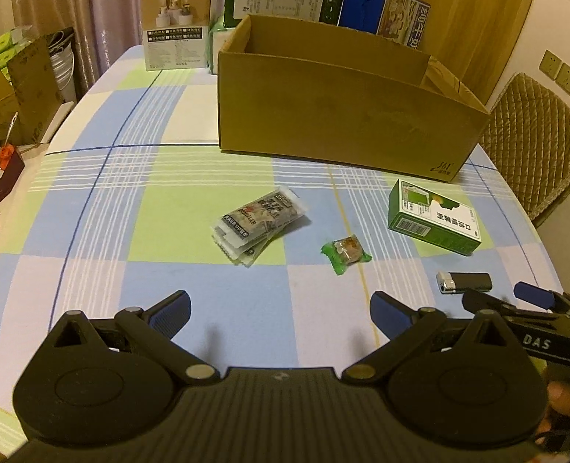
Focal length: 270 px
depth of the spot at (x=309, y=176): 323 millimeters
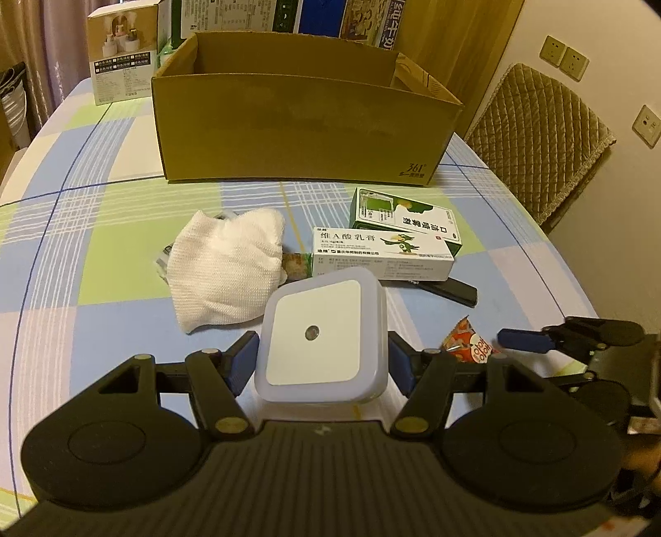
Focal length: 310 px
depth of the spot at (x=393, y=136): 324 millimeters
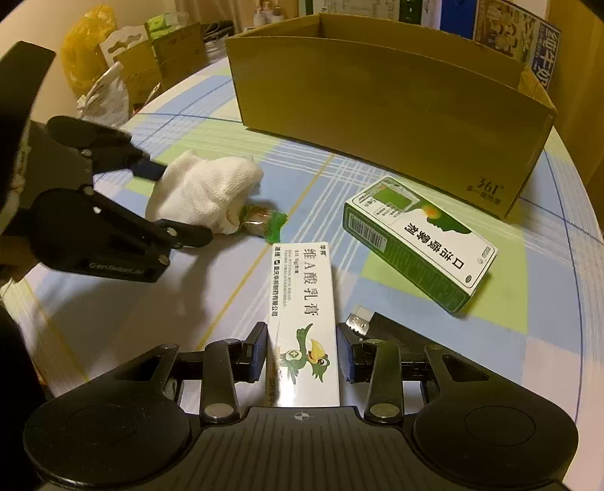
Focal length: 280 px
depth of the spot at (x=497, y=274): 196 millimeters
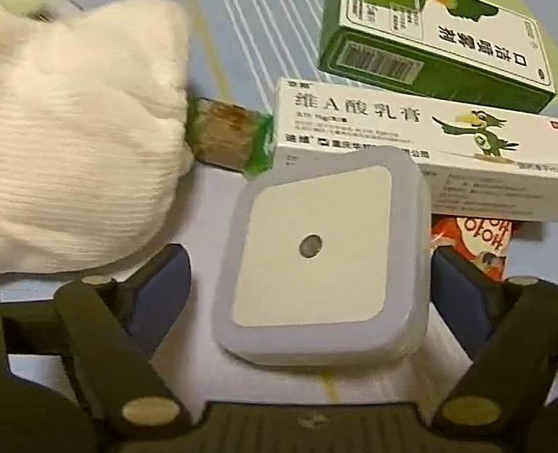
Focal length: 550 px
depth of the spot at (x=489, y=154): 195 millimeters
